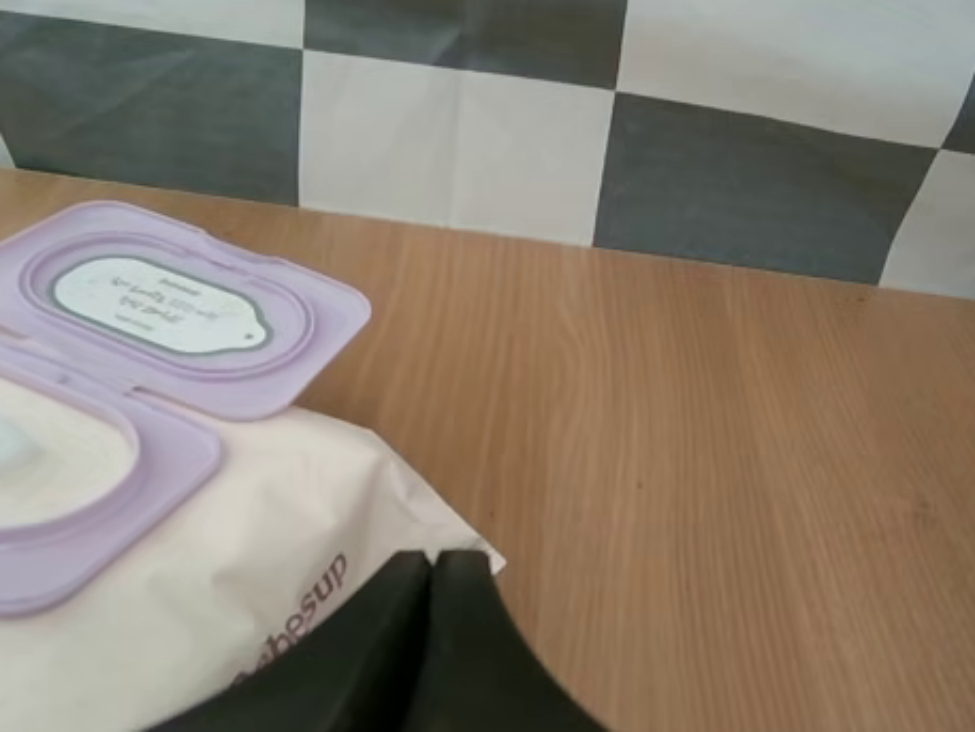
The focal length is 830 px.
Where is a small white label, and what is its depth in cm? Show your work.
Pixel: (173, 310)
Opposite edges: (62, 273), (265, 341)
Span in the image = √((265 - 62)² + (341 - 273)²) = 214 px
True span ≈ 6.6 cm
Depth = focal length · true span / span in the image = 830 · 6.6 / 214 = 25.6 cm
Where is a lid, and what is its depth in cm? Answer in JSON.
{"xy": [212, 325], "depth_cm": 24.2}
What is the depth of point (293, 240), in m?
0.411
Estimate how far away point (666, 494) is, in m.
0.303
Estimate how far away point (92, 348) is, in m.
0.220
